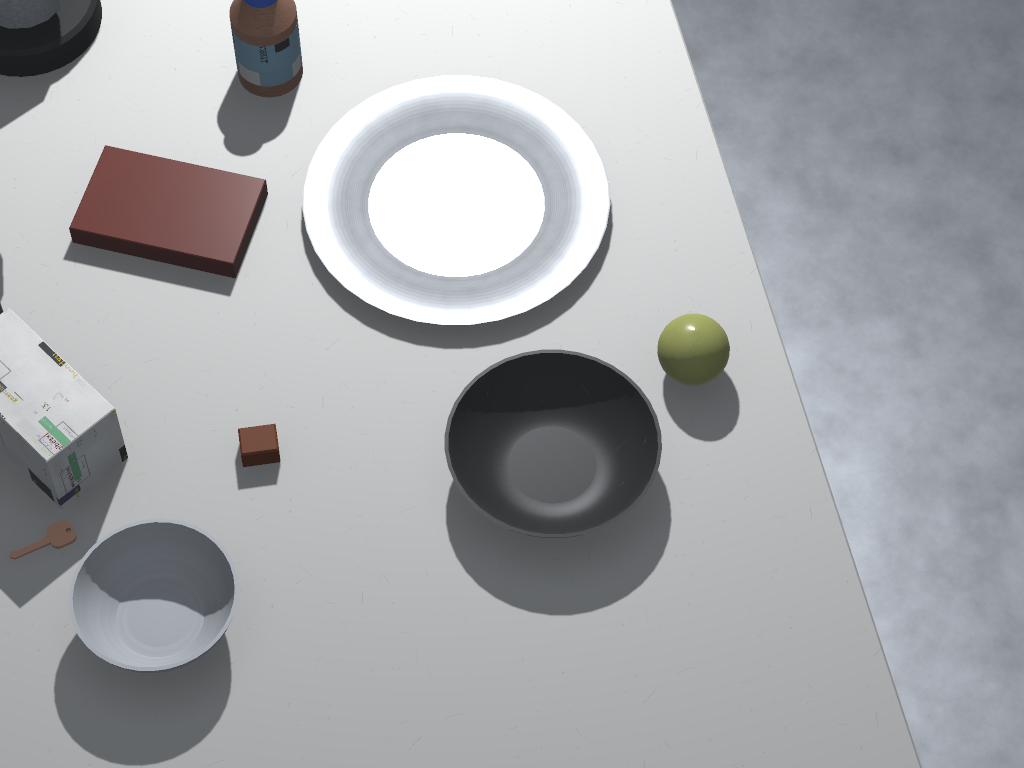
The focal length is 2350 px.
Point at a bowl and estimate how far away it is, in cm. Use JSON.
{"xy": [553, 443], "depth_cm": 182.6}
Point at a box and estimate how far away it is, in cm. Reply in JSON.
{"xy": [169, 211], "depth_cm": 191.7}
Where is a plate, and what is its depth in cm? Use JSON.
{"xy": [456, 200], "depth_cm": 194.7}
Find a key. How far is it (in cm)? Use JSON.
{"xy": [52, 538], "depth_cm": 178.1}
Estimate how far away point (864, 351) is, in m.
2.619
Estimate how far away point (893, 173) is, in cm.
274.8
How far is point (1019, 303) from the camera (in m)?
2.654
